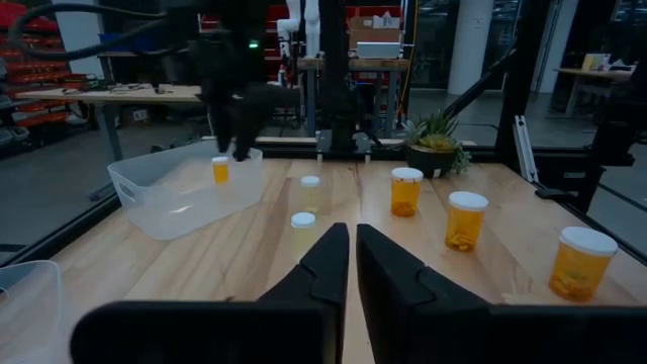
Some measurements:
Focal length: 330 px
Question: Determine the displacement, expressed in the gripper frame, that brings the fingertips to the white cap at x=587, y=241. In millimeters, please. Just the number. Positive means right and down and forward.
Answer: (252, 109, 190)

